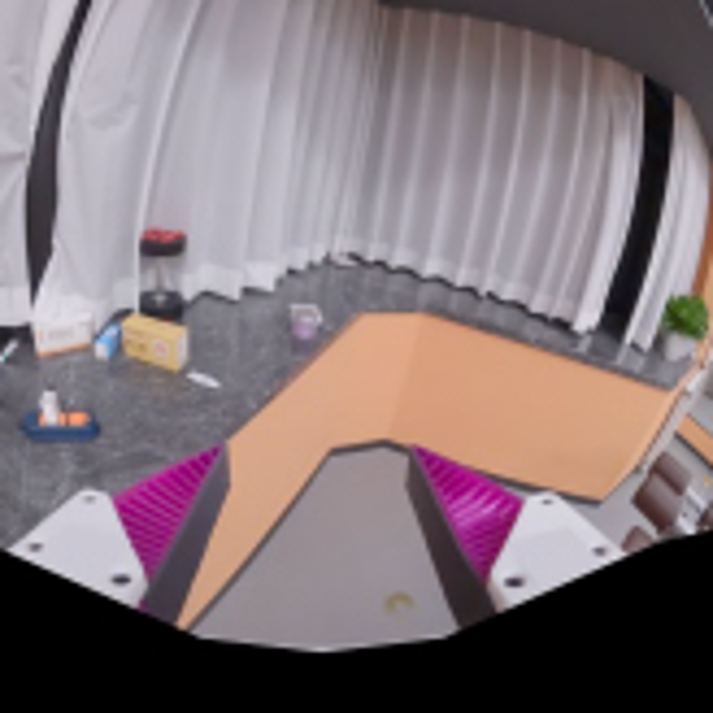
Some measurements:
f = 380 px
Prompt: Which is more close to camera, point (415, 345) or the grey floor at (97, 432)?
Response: The grey floor at (97, 432).

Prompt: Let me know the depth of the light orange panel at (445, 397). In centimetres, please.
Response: 189.3 centimetres.

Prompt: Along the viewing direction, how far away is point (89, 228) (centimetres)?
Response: 74.9 centimetres.

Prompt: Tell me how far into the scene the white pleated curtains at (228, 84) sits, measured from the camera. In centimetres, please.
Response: 90.0 centimetres.

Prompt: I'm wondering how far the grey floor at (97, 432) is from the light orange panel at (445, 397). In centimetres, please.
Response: 159.2 centimetres.

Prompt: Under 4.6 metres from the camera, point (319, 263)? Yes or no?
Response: Yes.

